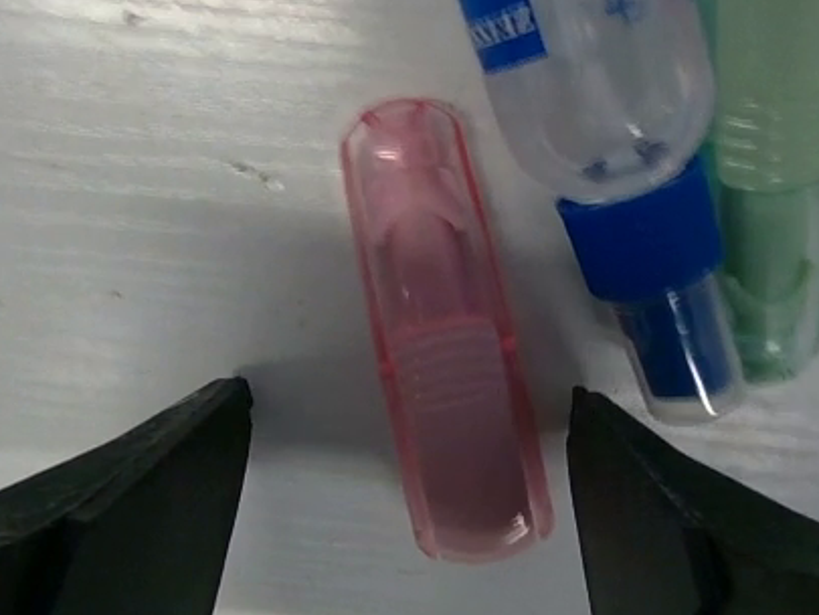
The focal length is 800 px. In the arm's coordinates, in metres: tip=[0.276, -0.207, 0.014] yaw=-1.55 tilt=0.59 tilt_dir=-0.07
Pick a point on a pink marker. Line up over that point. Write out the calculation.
Pink marker: pixel (453, 369)
Where the gripper would land: (402, 403)
Offset right in the picture ≈ 0.009 m
Offset up in the picture ≈ 0.011 m
Picture right, in the arm's axes = (cos(yaw), sin(yaw)) = (cos(-1.55), sin(-1.55)) = (0.021, -1.000)
Picture up, in the arm's axes = (-sin(yaw), cos(yaw)) = (1.000, 0.021)
Move = offset right × picture right + offset up × picture up = 0.009 × (0.021, -1.000) + 0.011 × (1.000, 0.021) = (0.011, -0.009) m
Target = tip + move = (0.276, -0.207) + (0.011, -0.009) = (0.287, -0.216) m
Length of the move = √(0.011² + (-0.009)²) = 0.014 m
Lined up to begin with (within 0.02 m)? 0.014 < 0.02, so yes
